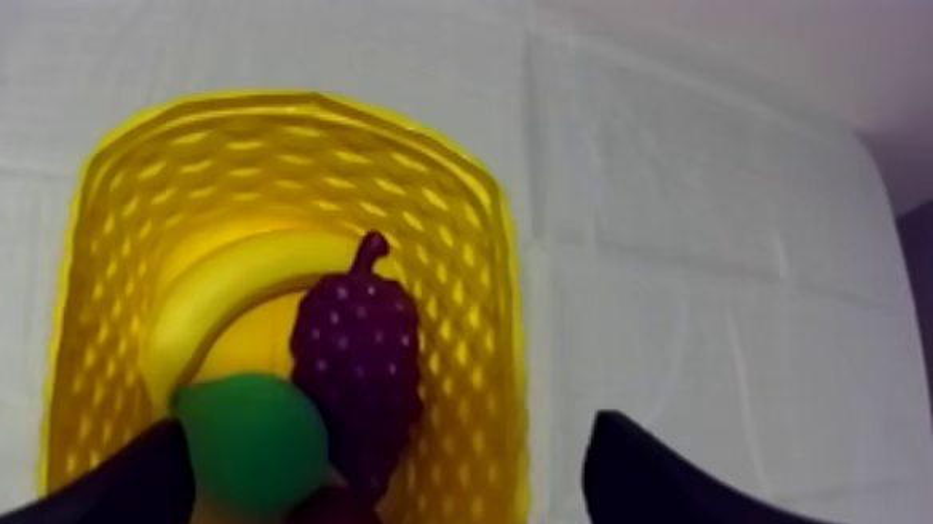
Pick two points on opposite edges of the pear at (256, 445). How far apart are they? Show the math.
True size ≈ 6.2 cm
Edge pixels: (232, 374), (281, 514)
Size in the image = √((281 − 232)² + (514 − 374)²) = 148 px
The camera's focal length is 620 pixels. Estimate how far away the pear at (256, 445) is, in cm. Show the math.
Depth = focal length × true size / size in the image = 620 × 6.2 / 148 = 26.0 cm
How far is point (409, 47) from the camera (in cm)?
39.8
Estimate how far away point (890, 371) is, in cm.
44.9
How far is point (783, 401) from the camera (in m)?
0.398
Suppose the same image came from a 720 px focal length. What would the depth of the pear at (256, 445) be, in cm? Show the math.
Depth = focal length × true size / size in the image = 720 × 6.2 / 148 = 30.2 cm
